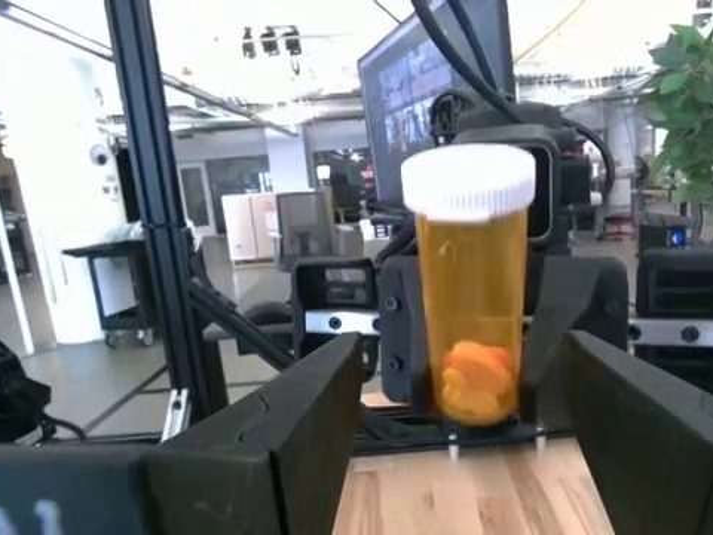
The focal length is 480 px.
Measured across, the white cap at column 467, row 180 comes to 0.027 metres.
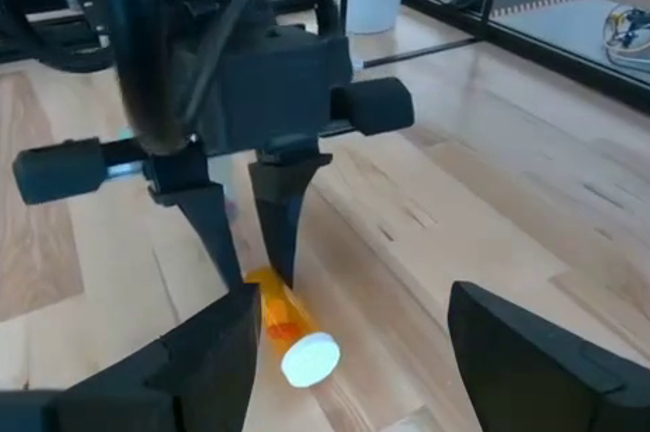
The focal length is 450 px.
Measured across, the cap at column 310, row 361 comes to 0.027 metres.
